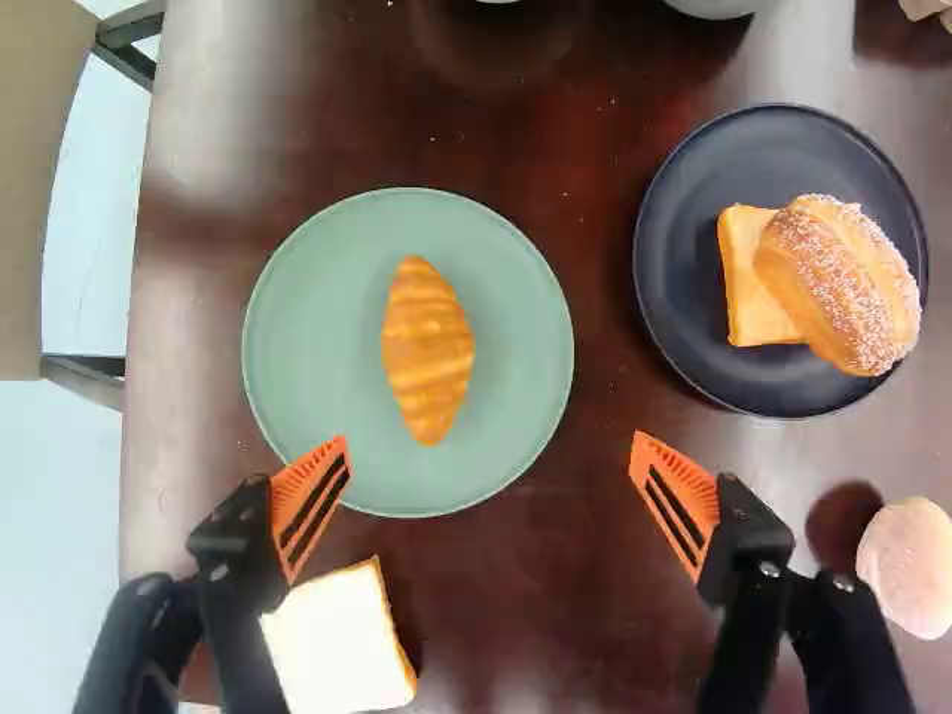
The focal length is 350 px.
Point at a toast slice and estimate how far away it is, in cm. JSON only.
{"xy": [748, 267], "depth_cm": 27.0}
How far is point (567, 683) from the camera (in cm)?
29.8
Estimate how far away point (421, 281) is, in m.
0.254
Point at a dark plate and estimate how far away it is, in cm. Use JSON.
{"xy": [684, 179], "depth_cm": 27.8}
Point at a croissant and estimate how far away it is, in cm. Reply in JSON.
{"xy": [426, 350], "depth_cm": 24.4}
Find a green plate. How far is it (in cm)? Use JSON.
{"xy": [304, 307], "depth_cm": 27.6}
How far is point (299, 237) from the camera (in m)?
0.269
